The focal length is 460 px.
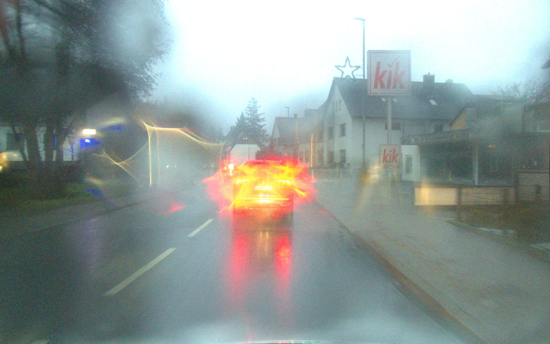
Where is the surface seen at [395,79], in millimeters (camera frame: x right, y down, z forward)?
(5425, -3995, 21663)

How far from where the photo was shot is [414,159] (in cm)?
3893

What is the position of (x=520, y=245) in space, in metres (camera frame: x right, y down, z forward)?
(4.06, 1.22, 7.81)

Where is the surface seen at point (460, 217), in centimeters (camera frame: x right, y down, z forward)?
(443, 113, 1134)

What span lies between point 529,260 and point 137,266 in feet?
18.9

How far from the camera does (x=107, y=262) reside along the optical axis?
703 cm

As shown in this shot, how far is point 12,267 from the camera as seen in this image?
696cm

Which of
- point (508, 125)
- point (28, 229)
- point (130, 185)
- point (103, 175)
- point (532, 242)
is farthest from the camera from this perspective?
point (103, 175)

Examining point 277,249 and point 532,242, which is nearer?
point 532,242

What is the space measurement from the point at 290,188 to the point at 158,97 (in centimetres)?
1358

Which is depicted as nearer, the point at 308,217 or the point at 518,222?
the point at 518,222

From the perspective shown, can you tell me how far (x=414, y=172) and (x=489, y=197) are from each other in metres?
23.3

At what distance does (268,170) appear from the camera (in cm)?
1281

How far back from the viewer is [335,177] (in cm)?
4380

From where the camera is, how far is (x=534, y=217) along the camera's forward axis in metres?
8.96

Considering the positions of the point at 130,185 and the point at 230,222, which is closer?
the point at 230,222

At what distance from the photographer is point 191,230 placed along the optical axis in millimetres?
10333

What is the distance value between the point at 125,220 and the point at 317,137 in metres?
54.1

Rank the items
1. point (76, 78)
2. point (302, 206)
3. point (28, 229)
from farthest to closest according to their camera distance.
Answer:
point (76, 78) → point (302, 206) → point (28, 229)

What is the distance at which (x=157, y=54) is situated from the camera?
42.9 feet

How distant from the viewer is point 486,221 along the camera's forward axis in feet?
36.0

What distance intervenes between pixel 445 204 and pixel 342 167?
33.6m

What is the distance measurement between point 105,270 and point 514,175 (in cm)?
1425
